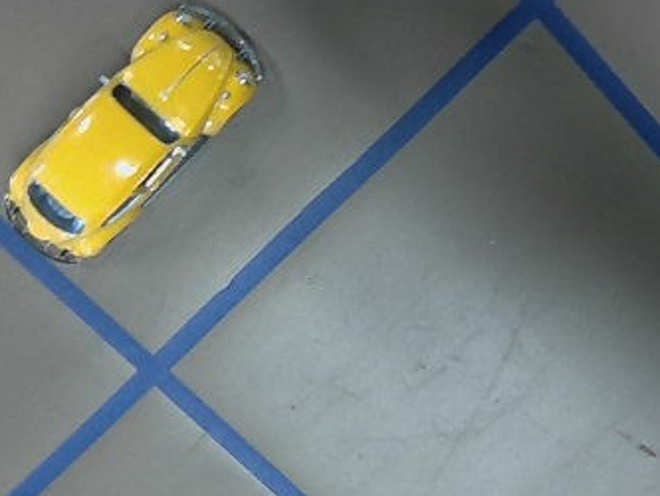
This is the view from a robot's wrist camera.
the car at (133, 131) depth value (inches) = 14
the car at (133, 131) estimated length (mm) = 122
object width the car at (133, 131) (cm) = 4
